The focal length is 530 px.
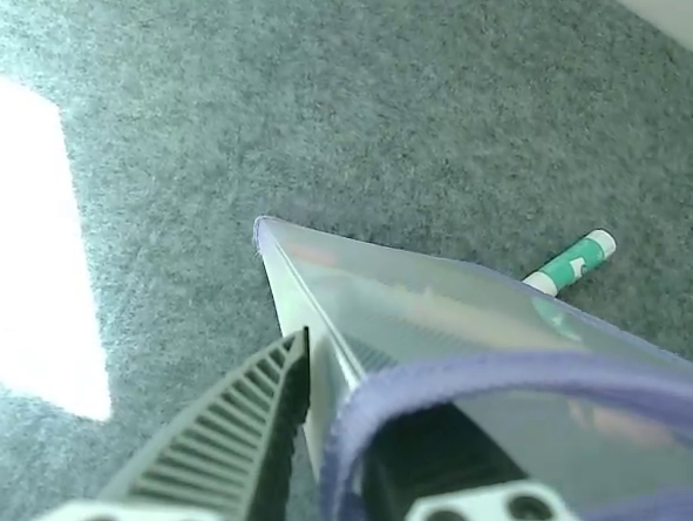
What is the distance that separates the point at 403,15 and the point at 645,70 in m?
0.210

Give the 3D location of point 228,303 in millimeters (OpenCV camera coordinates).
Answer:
(-65, 24, 294)

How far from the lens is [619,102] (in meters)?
0.410

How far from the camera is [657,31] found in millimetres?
443

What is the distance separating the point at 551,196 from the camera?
370 millimetres

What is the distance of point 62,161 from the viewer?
28.8 cm

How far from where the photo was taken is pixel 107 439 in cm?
26.2

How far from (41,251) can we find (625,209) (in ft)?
1.241

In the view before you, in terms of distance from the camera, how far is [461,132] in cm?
36.3

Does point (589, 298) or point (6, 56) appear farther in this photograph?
point (589, 298)

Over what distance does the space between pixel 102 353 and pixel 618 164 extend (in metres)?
0.369

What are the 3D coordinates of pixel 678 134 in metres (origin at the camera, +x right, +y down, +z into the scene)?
(0.265, -0.101, 0.419)

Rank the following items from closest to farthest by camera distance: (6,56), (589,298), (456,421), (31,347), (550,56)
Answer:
1. (456,421)
2. (31,347)
3. (6,56)
4. (589,298)
5. (550,56)

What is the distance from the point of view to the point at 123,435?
264 millimetres

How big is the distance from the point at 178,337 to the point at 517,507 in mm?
237

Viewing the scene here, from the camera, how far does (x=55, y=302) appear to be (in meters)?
0.271

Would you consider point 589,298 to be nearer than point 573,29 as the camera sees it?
Yes

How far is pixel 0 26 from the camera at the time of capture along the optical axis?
29.7 cm

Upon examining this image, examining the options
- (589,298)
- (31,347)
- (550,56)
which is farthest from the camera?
(550,56)

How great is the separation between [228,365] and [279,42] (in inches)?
8.09

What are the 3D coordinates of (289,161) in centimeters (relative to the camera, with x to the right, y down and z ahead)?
(-3.5, -6.1, 32.4)

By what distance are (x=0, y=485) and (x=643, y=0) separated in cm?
54.6
